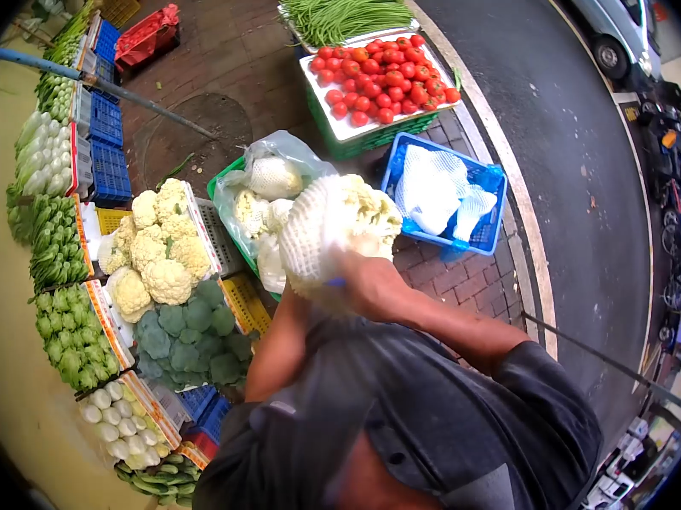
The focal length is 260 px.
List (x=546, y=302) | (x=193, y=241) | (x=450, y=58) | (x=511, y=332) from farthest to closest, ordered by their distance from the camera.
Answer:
(x=546, y=302) → (x=450, y=58) → (x=193, y=241) → (x=511, y=332)

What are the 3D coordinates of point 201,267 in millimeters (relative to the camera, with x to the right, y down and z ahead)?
(-565, 55, 954)

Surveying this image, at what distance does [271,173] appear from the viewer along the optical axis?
97.0 centimetres

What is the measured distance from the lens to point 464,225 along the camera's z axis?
1073 mm

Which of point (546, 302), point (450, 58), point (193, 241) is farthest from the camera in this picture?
point (546, 302)

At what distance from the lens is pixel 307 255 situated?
0.398 meters

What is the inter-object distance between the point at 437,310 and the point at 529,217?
1728 millimetres

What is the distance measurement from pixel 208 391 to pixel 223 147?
1.490 metres

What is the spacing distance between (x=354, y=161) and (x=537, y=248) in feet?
4.861

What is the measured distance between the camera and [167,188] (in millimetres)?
873

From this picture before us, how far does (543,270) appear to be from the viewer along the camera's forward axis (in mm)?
1548

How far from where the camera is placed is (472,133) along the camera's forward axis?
4.400 feet

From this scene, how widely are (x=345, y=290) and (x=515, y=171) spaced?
176.5cm

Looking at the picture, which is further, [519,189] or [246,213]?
[519,189]

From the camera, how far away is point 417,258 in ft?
4.615

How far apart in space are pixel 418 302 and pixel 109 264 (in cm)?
124.9

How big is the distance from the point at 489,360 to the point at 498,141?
1741 millimetres

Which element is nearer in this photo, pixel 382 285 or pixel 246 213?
pixel 382 285

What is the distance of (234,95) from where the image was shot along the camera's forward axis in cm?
125.1

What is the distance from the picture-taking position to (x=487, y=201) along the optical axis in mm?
1012

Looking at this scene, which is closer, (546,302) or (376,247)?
(376,247)

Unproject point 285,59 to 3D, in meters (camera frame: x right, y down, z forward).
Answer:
(-0.333, -1.170, 1.220)

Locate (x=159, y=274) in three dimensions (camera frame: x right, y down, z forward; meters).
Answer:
(-0.652, 0.077, 0.778)
